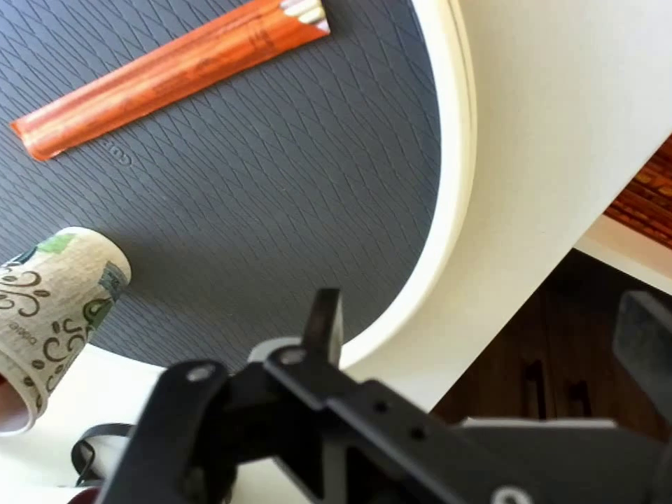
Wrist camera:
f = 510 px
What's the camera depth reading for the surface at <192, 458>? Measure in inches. 3.4 inches or so.
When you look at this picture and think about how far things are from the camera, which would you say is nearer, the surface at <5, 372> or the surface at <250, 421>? The surface at <250, 421>, I think.
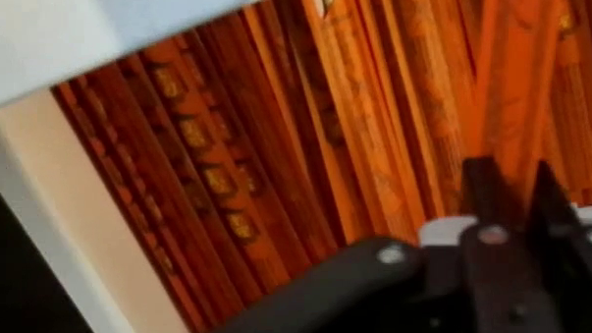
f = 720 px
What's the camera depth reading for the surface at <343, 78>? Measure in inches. 12.8 inches or so.
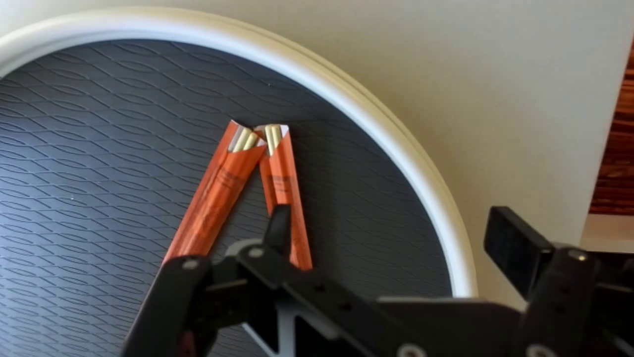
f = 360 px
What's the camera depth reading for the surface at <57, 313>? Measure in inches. 12.0 inches or so.
